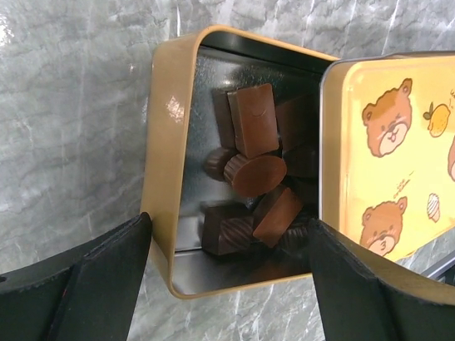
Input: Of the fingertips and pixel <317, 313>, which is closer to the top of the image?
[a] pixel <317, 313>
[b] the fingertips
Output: b
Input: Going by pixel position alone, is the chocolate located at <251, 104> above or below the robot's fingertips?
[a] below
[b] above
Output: b
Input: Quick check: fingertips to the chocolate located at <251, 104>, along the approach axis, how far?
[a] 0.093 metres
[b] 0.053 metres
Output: b
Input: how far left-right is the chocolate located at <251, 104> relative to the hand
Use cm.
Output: Right by 1.0 centimetres.
